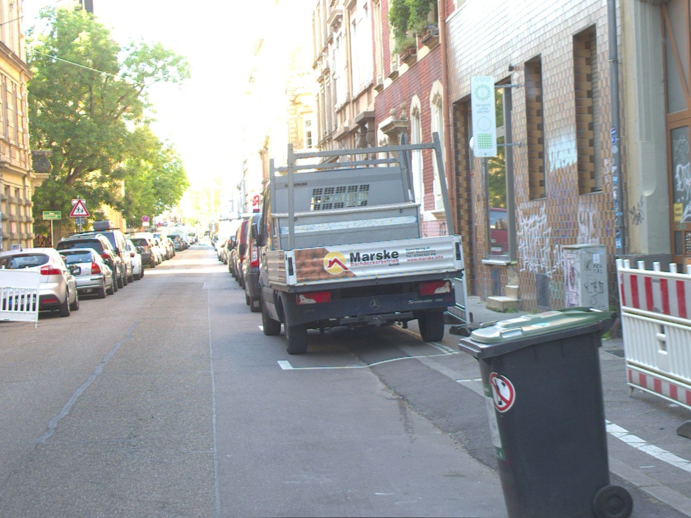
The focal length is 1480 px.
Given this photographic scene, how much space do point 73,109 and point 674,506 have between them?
66.9 m

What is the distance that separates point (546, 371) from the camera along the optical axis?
716 cm

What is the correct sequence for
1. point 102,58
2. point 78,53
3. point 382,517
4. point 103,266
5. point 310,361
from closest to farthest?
1. point 382,517
2. point 310,361
3. point 103,266
4. point 78,53
5. point 102,58

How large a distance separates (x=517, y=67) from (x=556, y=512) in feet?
54.1

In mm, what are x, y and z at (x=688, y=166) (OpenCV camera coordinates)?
(3644, -976, 15672)

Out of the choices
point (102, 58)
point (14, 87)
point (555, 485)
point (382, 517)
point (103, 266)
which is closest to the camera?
point (555, 485)

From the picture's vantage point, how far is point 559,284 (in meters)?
20.8

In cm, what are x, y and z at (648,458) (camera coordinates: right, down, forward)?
(185, 121, 900)

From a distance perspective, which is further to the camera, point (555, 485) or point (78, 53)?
point (78, 53)

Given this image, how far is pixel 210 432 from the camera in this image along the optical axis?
11.2m

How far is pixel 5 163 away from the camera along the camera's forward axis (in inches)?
1989

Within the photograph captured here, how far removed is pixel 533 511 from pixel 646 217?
9.74 meters

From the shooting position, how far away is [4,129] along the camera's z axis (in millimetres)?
51063

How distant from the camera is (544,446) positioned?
23.6 feet

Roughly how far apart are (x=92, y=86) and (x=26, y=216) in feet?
69.9

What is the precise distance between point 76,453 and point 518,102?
47.4 ft

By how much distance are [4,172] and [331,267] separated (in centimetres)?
3568

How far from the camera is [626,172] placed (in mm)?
16614

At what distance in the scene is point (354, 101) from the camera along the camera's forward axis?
4986 centimetres

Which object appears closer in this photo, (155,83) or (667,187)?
(667,187)

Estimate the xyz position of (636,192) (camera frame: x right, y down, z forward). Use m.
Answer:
(3.26, -0.74, 16.55)

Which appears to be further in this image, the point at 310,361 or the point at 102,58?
the point at 102,58

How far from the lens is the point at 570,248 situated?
19.9 metres
